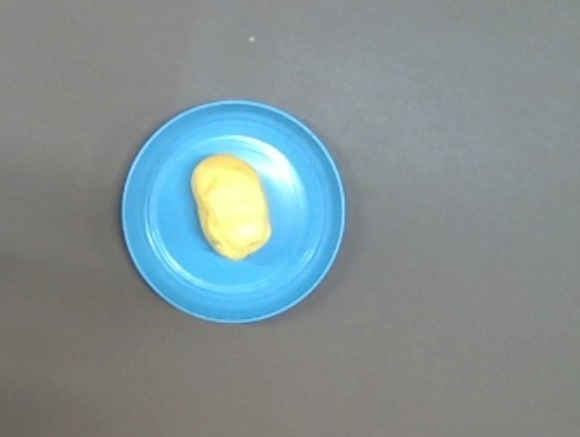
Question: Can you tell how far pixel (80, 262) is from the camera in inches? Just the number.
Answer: 24.1

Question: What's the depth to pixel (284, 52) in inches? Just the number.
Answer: 23.8

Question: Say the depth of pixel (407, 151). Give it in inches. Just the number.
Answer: 24.4

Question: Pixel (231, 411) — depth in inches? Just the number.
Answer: 25.0

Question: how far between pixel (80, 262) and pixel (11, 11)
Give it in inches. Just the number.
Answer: 9.3

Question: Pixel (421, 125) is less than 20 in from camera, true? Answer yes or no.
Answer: no

